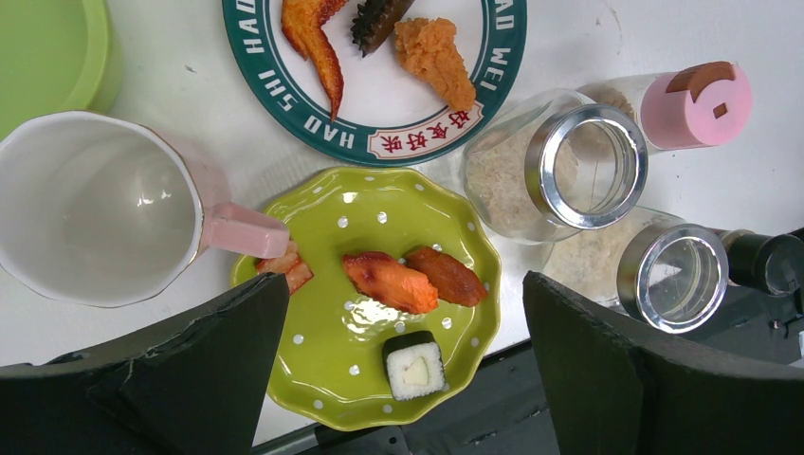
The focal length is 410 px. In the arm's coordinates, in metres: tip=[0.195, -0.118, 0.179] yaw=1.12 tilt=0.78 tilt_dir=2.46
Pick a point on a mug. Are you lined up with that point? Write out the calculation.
Mug: at (118, 208)
Where the gripper would land, going straight down: (359, 231)
Error right in the image ≈ -0.146 m
Error up in the image ≈ 0.019 m
Image right, in the arm's axes = (cos(yaw), sin(yaw)) = (cos(1.12), sin(1.12)) = (0.436, 0.900)
Image up, in the arm's axes = (-sin(yaw), cos(yaw)) = (-0.900, 0.436)
Move = error right × image right + error up × image up = -0.146 × (0.436, 0.900) + 0.019 × (-0.900, 0.436) = (-0.081, -0.123) m
Target = tip + move = (0.195, -0.118) + (-0.081, -0.123) = (0.114, -0.241) m
Length of the move = √((-0.081)² + (-0.123)²) = 0.147 m
Lined up (within 0.02 m)? 0.147 ≥ 0.02, so no
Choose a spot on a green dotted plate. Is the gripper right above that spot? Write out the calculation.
Green dotted plate: at (358, 210)
Where the gripper would land, going straight down: (359, 231)
Error right in the image ≈ 0.001 m
Error up in the image ≈ 0.015 m
Image right, in the arm's axes = (cos(yaw), sin(yaw)) = (cos(1.12), sin(1.12)) = (0.436, 0.900)
Image up, in the arm's axes = (-sin(yaw), cos(yaw)) = (-0.900, 0.436)
Move = error right × image right + error up × image up = 0.001 × (0.436, 0.900) + 0.015 × (-0.900, 0.436) = (-0.013, 0.007) m
Target = tip + move = (0.195, -0.118) + (-0.013, 0.007) = (0.182, -0.111) m
Length of the move = √((-0.013)² + 0.007²) = 0.015 m
Lined up (within 0.02 m)? 0.015 < 0.02, so yes
